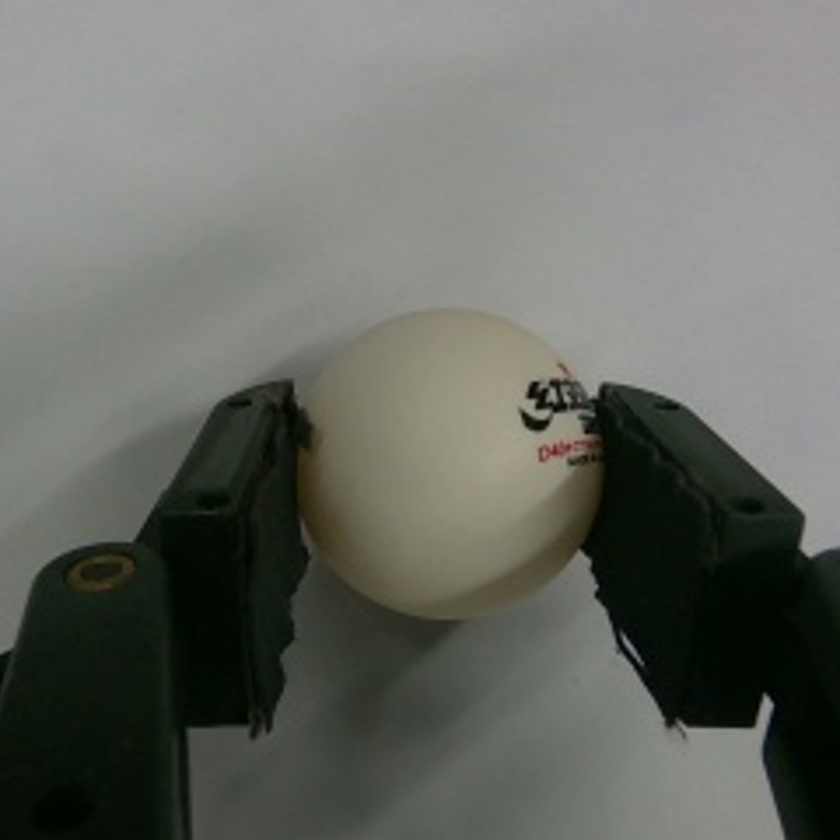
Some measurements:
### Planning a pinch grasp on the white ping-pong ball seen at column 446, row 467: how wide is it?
Roughly 3.2 cm.

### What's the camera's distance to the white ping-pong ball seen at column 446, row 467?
The depth is 7.3 cm.

